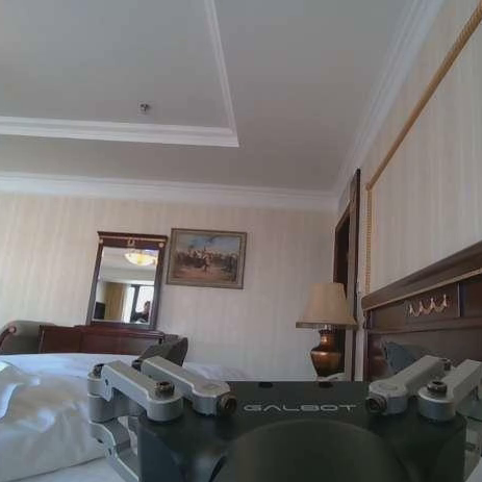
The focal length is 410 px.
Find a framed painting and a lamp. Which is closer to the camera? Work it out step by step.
Framed painting: pixel (204, 257), depth ≈ 424.1 cm
Lamp: pixel (327, 312), depth ≈ 272.7 cm
Comparison: 272.7 < 424.1
Closer to the camera: lamp
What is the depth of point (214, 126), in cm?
340.0
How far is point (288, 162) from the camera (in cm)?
371.9
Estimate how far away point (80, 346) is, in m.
3.616
